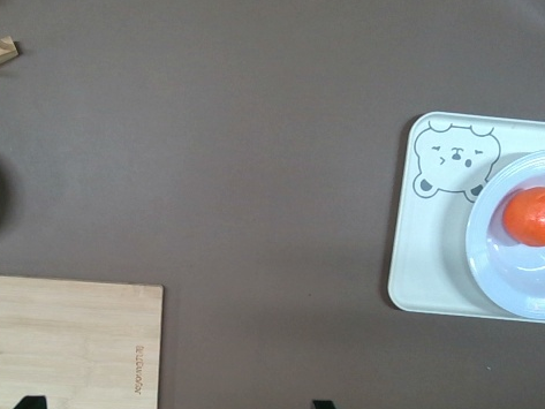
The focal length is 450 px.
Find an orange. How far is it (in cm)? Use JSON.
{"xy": [537, 216], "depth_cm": 54.4}
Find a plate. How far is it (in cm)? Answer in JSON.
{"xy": [483, 232], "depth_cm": 59.5}
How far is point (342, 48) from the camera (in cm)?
57.6
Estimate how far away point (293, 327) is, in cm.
61.8
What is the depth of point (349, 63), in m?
0.58
